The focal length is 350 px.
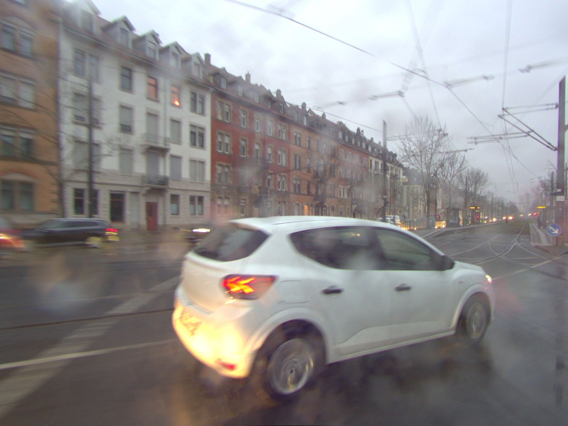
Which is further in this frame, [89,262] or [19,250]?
[19,250]

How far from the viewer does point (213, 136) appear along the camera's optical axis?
129 feet

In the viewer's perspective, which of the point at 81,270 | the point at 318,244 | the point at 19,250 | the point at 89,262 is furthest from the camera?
the point at 19,250

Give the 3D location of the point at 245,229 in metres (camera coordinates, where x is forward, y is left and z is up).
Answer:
(2.87, 0.31, -0.13)

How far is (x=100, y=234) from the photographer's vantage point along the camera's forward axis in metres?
17.6

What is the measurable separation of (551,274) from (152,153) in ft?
103

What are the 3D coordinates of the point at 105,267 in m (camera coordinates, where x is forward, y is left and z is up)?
(9.89, 4.99, -1.47)

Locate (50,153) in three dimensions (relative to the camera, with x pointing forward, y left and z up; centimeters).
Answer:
(2609, 1710, 417)

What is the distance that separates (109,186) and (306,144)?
33.0 meters

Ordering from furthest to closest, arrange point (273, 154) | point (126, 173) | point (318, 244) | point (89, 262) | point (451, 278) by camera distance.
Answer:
point (273, 154), point (126, 173), point (89, 262), point (451, 278), point (318, 244)

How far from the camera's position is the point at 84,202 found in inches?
1108

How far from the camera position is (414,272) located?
368 cm

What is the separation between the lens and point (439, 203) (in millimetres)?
39981

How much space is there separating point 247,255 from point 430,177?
36.4 meters

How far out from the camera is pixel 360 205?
18610 millimetres

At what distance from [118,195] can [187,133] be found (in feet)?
29.7

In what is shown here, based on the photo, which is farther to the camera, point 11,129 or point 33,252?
point 11,129

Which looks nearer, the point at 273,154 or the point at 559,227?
the point at 559,227

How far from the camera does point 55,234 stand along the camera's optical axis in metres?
16.2

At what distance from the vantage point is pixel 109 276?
27.7ft

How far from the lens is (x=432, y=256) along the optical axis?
380cm

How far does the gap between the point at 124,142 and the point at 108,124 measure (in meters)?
1.88

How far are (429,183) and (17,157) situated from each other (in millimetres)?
34980
